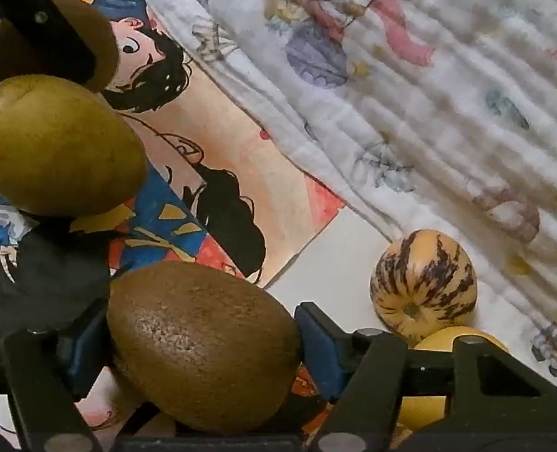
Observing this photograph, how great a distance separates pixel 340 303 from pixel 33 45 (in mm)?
178

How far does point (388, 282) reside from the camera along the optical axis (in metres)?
0.208

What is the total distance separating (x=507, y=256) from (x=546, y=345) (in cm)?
6.2

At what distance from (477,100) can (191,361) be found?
169mm

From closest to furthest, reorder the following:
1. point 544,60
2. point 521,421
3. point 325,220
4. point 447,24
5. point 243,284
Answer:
point 521,421 → point 243,284 → point 544,60 → point 447,24 → point 325,220

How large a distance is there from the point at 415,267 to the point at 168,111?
5.99 inches

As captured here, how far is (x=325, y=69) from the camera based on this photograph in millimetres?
238

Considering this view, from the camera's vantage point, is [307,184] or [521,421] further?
[307,184]

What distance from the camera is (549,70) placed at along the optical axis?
17.0cm

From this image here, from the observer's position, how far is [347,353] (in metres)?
0.106

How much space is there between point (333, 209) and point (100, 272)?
13.2 cm

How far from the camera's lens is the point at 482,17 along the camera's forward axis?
0.179 metres

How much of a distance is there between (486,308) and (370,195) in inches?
3.60

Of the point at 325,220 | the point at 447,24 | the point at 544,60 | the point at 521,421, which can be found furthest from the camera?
the point at 325,220

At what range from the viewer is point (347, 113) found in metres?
0.243

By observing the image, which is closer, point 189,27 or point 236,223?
point 236,223

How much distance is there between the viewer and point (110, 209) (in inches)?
6.86

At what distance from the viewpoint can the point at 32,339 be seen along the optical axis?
8.7 cm

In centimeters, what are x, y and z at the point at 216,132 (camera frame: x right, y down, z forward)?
(-3.4, -5.1, 25.1)

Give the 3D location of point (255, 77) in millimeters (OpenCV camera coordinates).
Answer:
(-12, -84, 257)

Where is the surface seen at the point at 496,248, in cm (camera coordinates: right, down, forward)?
(11.5, 1.3, 22.6)

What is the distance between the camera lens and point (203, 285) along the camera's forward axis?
0.418ft

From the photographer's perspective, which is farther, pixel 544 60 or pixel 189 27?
pixel 189 27
